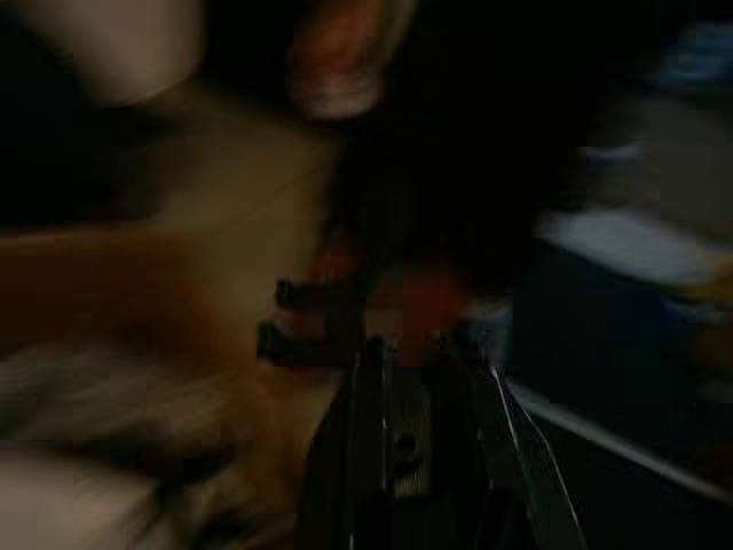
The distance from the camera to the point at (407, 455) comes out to eighty-six millimetres.
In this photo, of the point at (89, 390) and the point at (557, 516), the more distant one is the point at (89, 390).
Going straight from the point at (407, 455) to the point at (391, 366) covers eighteen millimetres.
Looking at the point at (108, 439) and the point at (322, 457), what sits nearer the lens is the point at (322, 457).
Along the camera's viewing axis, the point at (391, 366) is ninety-seven millimetres out.
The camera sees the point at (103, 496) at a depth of two hundred ninety-two millimetres.
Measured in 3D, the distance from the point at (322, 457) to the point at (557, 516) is thirty-five millimetres.
